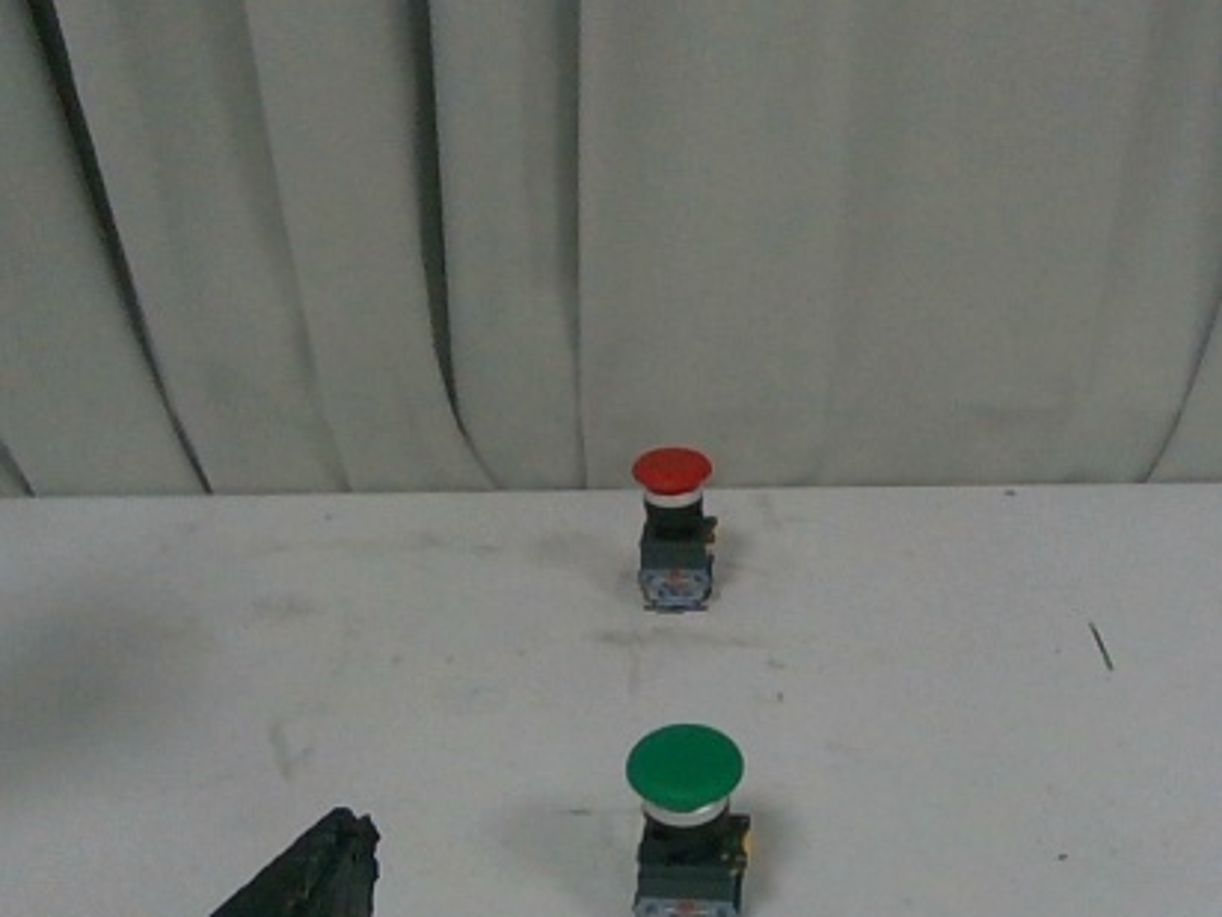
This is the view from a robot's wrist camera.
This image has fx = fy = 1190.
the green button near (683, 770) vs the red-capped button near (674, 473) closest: green button
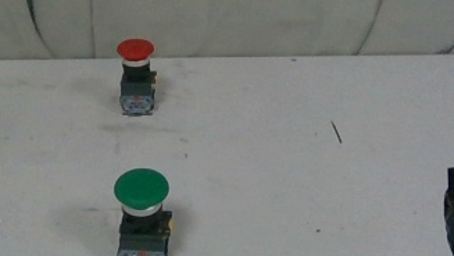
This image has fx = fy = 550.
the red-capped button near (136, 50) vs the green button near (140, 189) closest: green button
